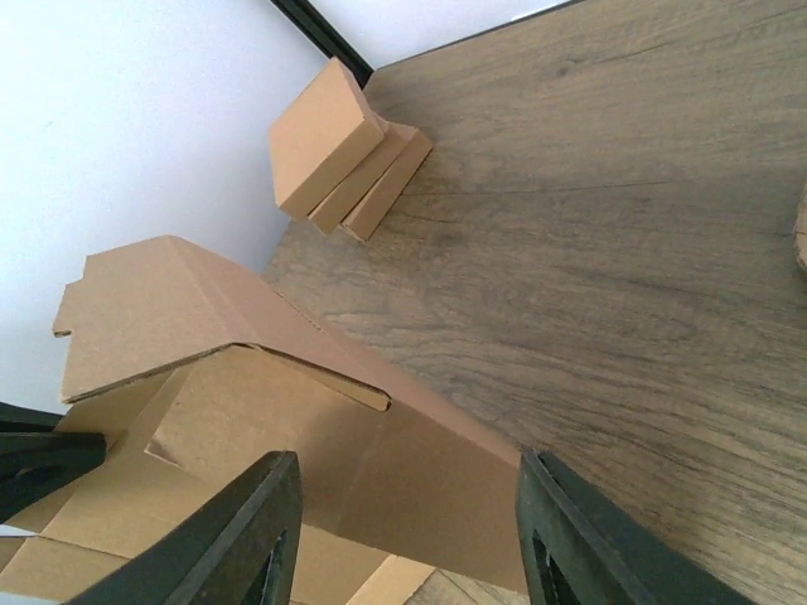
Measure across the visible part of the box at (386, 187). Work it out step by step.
Real span ≈ 13.3 cm
Edges: (352, 234), (424, 137)
Span in pixels = √((424 − 352)² + (234 − 137)²) = 121 px
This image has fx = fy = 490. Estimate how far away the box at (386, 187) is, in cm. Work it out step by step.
Distance from the camera = focal length × real span ÷ span in pixels = 490 × 13.3 ÷ 121 = 53.9 cm
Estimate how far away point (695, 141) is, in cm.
33.6
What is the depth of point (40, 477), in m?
0.205
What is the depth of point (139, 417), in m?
0.222
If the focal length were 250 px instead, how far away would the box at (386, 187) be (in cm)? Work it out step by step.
Distance from the camera = focal length × real span ÷ span in pixels = 250 × 13.3 ÷ 121 = 27.5 cm
